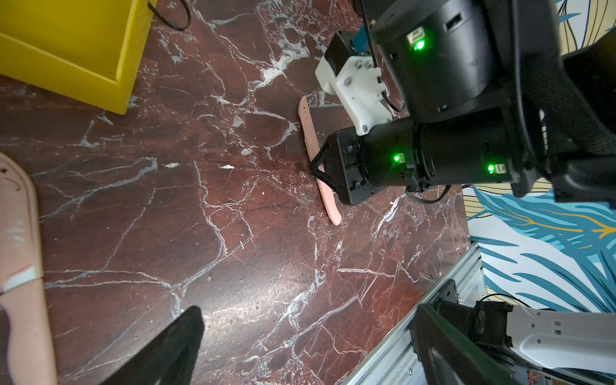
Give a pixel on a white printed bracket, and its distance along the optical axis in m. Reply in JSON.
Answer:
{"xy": [357, 83], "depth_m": 0.206}

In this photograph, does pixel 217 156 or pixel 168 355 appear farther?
pixel 217 156

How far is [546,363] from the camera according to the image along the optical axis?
29.0 centimetres

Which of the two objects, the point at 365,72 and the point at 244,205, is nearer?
the point at 365,72

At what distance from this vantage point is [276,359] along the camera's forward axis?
0.799ft

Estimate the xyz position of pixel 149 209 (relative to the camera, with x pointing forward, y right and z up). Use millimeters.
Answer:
(186, -136, -14)

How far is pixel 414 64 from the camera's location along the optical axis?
112mm

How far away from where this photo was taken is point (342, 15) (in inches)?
14.20

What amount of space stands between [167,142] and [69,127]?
0.203ft

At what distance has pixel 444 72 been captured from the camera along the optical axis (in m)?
0.108

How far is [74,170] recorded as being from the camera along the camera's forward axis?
0.161 metres

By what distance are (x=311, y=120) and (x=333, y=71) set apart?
9.0 centimetres

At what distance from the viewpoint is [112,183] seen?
6.82 inches

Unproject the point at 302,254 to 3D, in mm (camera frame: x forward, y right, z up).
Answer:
(276, -6, -76)

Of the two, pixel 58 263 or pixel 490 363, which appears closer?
pixel 490 363

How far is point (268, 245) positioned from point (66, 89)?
0.658 ft

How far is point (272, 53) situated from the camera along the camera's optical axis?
10.74 inches

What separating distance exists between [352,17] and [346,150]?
1.024 feet
